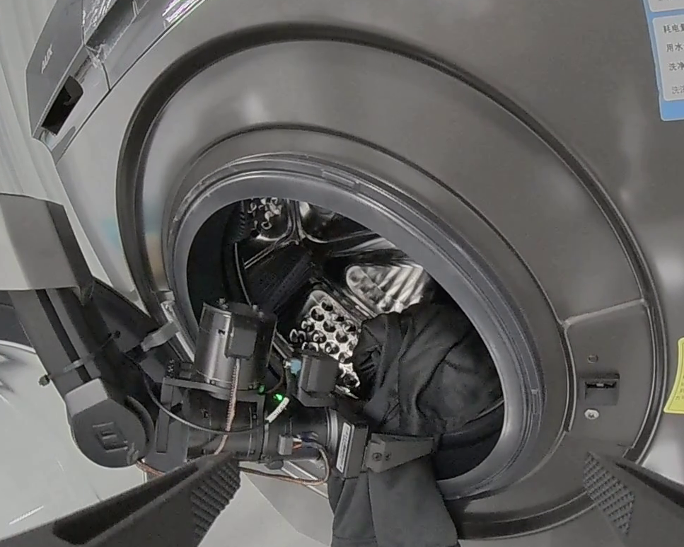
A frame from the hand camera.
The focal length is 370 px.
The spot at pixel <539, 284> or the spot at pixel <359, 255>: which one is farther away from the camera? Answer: the spot at pixel <359, 255>
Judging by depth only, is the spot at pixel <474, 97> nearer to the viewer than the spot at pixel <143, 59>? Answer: yes
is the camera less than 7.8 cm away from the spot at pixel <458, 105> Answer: no
